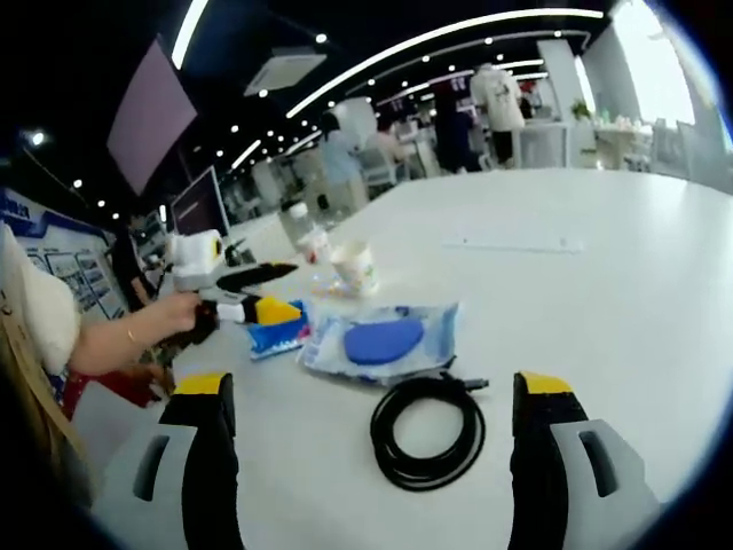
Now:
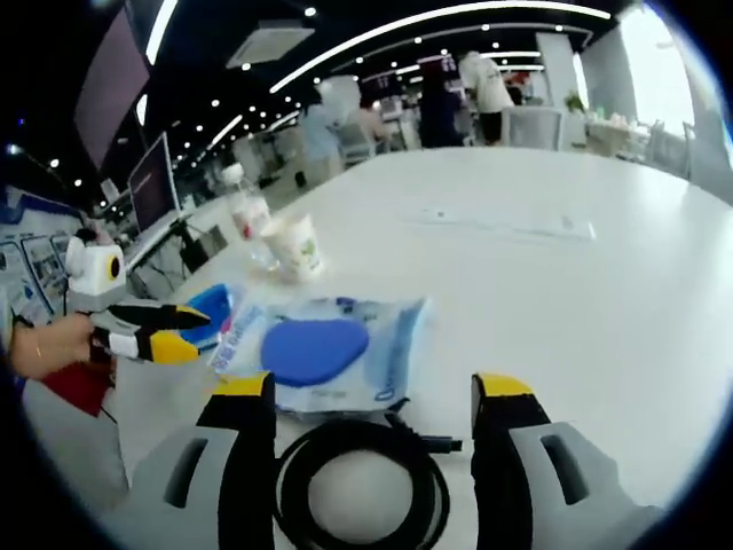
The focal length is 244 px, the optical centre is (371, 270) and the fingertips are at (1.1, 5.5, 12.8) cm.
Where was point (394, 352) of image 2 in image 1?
[443, 335]
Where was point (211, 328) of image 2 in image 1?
[289, 335]
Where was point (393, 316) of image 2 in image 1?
[439, 315]
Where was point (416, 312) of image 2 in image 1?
[454, 311]
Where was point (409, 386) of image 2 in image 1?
[455, 351]
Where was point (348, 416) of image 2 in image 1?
[417, 376]
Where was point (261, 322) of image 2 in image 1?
[337, 327]
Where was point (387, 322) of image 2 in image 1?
[435, 319]
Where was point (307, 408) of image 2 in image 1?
[390, 374]
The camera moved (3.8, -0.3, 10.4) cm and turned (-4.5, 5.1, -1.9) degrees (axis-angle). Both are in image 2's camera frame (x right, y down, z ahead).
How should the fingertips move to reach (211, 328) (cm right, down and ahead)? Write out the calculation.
Match in image 1: (289, 335)
Lens distortion: too large to triangulate
Estimated depth ≈ 26.8 cm
Right of the camera ≈ -21.4 cm
Down from the camera ≈ 7.8 cm
Offset = (right, down, depth) − fingertips = (-21.4, 7.8, 26.8) − (1.1, 5.5, 12.8) = (-22.5, 2.3, 14.0) cm
Between the fingers? no
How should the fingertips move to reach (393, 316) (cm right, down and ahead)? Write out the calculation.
Match in image 1: (439, 315)
Lens distortion: too large to triangulate
Estimated depth ≈ 20.1 cm
Right of the camera = (x − centre x) × depth ÷ focal length = (393 − 371) × 20.1 ÷ 244 = 1.8 cm
Down from the camera = (y − centre y) × depth ÷ focal length = (316 − 270) × 20.1 ÷ 244 = 3.8 cm
Offset = (right, down, depth) − fingertips = (1.8, 3.8, 20.1) − (1.1, 5.5, 12.8) = (0.7, -1.7, 7.3) cm
Between the fingers? no
